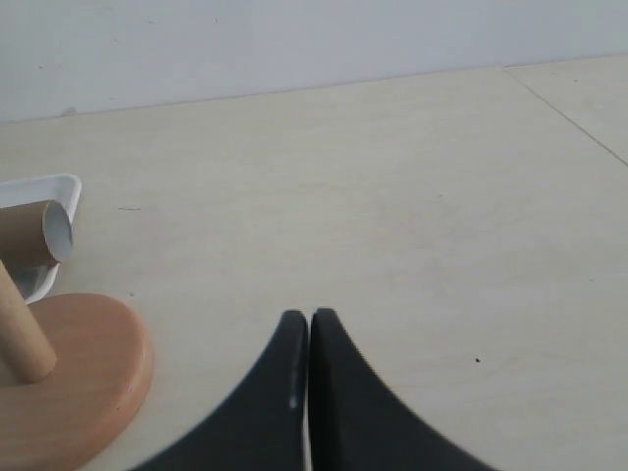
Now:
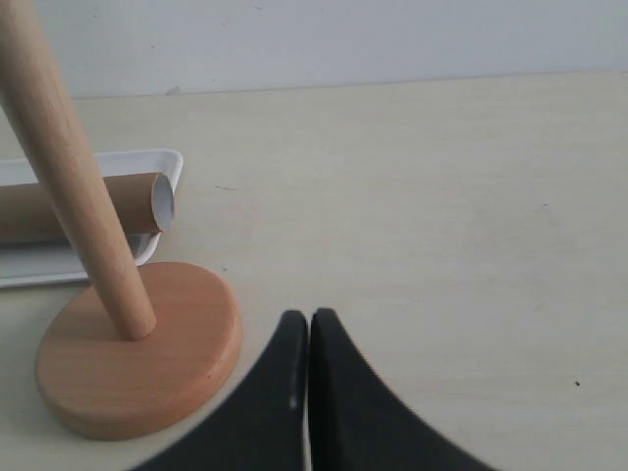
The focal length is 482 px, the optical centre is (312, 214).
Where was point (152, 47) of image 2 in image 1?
[39, 68]
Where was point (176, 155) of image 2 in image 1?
[73, 179]
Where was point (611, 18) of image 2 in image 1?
[489, 17]
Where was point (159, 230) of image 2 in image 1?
[56, 261]
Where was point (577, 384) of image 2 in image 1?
[477, 361]
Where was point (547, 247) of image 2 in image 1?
[445, 236]
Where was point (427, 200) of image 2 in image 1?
[334, 202]
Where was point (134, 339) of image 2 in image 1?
[33, 381]
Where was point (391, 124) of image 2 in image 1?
[296, 130]
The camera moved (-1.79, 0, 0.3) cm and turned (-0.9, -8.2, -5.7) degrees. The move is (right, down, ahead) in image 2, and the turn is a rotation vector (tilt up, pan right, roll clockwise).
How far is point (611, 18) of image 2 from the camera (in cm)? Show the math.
Match in image 1: (489, 17)
Lens distortion: small
Without the rotation = (489, 17) rotated by (0.9, 8.2, 5.7) degrees = (595, 18)
Shift in x = 595 - 611 = -16 px
Pixels from centre = 595 - 312 = 283 px
Depth = (focal length * move right - pixels from centre * move ahead) / shift = (482 * (-1.79) - 283 * 0.3) / (-16) = (-862.78 - 84.9) / (-16) = -947.68 / (-16) = 59.2 cm
